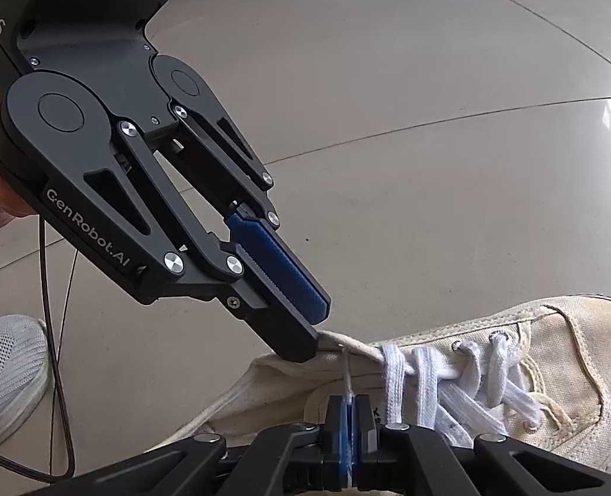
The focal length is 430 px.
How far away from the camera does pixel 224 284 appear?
0.158 meters

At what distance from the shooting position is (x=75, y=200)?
124 millimetres

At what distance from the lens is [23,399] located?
286 millimetres

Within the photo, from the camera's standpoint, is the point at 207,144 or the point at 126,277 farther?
the point at 207,144

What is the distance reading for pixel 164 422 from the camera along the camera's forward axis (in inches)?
10.15

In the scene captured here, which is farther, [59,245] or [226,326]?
[59,245]

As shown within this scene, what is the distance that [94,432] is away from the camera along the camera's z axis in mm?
264

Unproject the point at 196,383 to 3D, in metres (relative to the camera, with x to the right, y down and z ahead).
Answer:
(-0.072, 0.086, 0.272)

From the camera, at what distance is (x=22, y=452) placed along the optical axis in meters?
0.265

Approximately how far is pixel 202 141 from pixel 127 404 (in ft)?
0.625

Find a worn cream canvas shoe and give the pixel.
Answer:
(586, 358)

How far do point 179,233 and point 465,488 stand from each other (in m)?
0.119

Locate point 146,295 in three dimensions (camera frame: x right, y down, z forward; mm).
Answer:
(-53, 15, 141)

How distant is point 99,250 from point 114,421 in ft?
0.621

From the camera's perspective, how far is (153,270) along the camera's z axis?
0.136 m

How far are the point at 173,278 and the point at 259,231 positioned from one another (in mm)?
59

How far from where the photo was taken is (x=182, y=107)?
186 mm

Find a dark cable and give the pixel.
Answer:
(56, 365)
